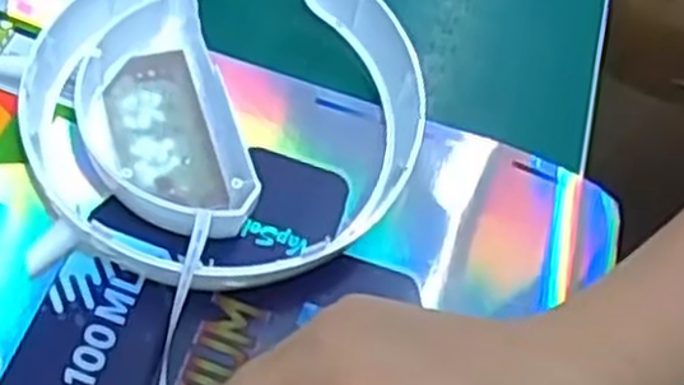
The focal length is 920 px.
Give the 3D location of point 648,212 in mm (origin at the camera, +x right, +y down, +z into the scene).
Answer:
(176, 11, 558)

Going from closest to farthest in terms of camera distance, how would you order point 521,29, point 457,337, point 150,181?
point 457,337
point 150,181
point 521,29

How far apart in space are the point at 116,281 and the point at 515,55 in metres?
0.214

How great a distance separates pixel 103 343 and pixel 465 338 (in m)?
0.135

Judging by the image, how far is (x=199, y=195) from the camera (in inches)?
14.22

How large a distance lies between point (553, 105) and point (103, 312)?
0.718ft

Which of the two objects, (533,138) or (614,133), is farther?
(614,133)

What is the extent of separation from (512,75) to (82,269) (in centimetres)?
21.3

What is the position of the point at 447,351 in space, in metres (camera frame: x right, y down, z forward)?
(0.029, 0.044, 0.265)

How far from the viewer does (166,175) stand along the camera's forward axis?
14.27 inches

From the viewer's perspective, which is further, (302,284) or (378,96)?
(378,96)

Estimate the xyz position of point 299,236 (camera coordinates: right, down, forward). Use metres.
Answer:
(-0.017, 0.017, 0.363)

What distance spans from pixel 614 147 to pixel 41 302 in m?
0.340

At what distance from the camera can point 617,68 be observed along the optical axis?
19.68 inches

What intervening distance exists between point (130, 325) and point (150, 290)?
16 millimetres

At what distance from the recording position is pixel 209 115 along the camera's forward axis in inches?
15.02

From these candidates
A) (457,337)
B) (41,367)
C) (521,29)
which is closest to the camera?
(457,337)

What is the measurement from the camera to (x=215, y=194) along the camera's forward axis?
1.196 ft

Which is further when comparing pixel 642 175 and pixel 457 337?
pixel 642 175

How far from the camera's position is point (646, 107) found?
51.1cm

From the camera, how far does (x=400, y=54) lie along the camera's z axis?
0.386 meters

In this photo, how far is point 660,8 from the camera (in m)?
0.455

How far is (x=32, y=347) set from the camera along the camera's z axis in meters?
0.326
